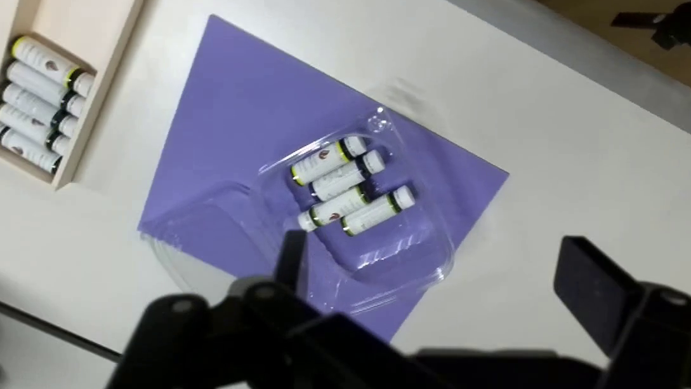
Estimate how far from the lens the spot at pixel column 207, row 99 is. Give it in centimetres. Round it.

47 cm

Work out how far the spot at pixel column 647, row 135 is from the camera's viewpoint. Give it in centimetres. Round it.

45 cm

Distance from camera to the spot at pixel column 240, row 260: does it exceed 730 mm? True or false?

False

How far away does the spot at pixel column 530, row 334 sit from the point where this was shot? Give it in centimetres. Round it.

55 cm

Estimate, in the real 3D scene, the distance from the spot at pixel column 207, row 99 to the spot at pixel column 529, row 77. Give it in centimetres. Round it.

32 cm

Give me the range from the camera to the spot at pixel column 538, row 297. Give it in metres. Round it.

0.53 m

